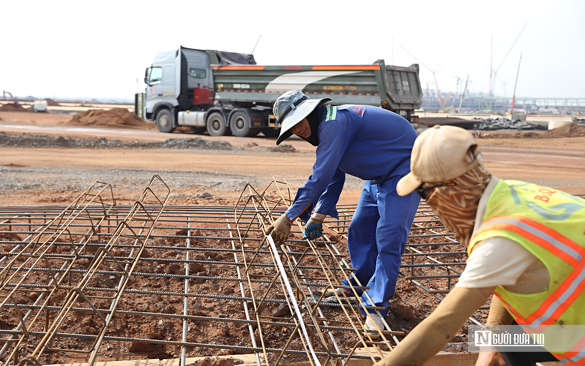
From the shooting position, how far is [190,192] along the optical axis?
7418 mm

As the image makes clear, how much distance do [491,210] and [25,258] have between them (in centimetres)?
429

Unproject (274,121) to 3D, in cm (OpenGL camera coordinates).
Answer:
(-66, 229, -1612)

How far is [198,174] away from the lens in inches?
352

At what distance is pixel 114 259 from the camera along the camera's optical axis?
9.59 feet

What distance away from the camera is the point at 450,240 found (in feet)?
15.7

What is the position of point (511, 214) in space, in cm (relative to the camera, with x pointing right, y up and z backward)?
(65, -9, -129)

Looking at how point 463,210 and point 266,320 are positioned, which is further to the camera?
point 266,320

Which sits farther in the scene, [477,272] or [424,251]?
[424,251]

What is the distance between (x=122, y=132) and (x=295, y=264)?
1716 centimetres

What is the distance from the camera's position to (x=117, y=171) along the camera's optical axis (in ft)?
29.5

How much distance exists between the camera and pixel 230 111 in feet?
55.2

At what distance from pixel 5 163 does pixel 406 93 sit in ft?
37.1

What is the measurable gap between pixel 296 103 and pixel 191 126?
49.8 ft

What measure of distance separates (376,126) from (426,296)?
174 cm

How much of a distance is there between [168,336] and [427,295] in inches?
89.1

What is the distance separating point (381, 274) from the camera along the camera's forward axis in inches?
121

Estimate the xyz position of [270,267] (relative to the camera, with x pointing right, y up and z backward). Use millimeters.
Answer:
(-216, -844, -4305)

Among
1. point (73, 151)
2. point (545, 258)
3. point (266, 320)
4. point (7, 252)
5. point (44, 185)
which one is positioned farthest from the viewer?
point (73, 151)

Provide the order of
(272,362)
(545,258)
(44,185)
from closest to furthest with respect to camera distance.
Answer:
1. (545,258)
2. (272,362)
3. (44,185)

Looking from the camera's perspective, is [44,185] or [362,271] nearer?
[362,271]

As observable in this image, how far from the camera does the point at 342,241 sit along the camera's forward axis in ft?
16.5

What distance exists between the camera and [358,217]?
3508 mm
